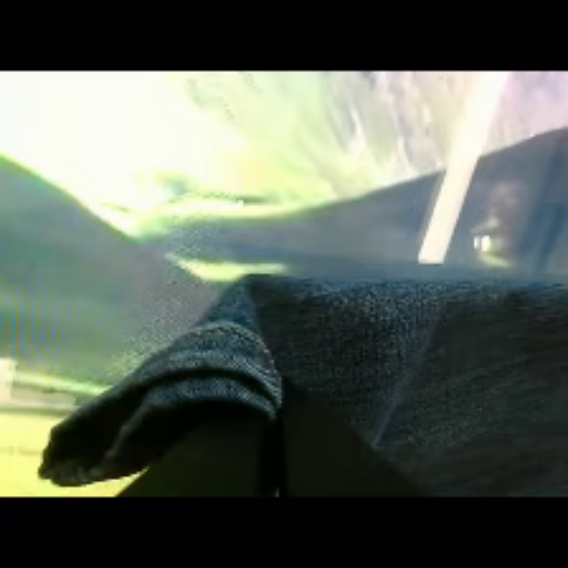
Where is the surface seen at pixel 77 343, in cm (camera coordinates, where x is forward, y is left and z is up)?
(23.6, 7.2, -1.9)

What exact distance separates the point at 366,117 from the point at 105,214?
0.12 m

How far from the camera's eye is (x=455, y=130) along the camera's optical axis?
296 millimetres

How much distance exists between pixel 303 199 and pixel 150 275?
74mm

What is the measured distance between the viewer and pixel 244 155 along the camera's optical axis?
0.806ft

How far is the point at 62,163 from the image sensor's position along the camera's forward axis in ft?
0.70

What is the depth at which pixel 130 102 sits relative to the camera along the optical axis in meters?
0.22

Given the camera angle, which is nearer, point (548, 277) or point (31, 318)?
point (31, 318)

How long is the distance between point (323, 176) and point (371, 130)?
31mm

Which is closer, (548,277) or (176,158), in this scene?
(176,158)

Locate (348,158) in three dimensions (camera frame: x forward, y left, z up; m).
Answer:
(0.271, -0.037, 0.060)

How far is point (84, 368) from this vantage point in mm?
240

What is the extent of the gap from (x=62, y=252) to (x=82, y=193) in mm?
23

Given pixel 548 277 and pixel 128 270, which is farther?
pixel 548 277

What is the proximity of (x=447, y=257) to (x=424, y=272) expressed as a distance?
0.02 m

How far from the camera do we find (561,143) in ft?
1.11

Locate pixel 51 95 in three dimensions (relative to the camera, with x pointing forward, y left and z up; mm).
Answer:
(204, 71, 67)

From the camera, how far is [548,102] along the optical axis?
0.32 meters

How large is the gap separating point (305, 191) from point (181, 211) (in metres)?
0.06

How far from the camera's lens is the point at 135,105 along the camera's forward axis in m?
0.22

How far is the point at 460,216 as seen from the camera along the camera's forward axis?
315 mm
